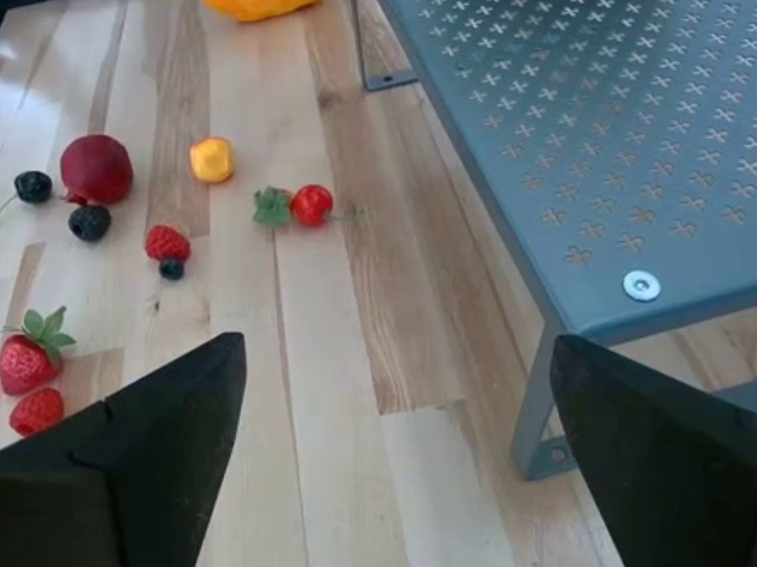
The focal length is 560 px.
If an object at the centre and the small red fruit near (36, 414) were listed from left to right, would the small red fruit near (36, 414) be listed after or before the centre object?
before

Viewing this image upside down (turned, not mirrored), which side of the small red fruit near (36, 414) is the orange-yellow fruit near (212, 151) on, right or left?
left

